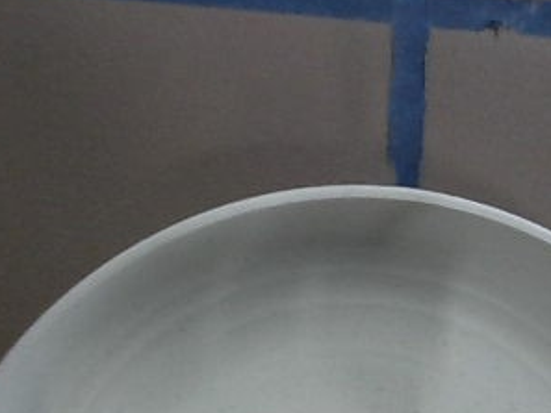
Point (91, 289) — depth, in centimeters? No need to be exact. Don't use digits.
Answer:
Nineteen centimetres
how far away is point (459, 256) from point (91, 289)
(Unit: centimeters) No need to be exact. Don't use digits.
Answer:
Nine centimetres
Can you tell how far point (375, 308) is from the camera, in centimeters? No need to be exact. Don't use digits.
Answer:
Twenty-two centimetres
